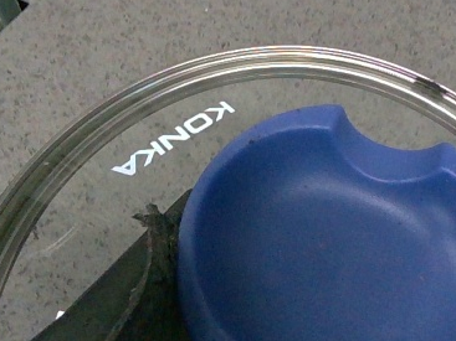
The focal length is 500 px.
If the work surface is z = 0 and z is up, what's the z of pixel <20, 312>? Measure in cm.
0.0 centimetres
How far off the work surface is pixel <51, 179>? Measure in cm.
8.7 centimetres
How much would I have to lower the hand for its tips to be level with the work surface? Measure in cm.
11.6 centimetres
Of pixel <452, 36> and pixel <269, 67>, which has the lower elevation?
pixel <452, 36>
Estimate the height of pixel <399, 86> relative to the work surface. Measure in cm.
9.3 centimetres
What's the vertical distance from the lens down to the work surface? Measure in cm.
20.7 centimetres
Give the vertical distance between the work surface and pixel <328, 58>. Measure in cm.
9.4 centimetres
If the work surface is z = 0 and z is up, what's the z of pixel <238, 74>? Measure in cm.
9.2 centimetres
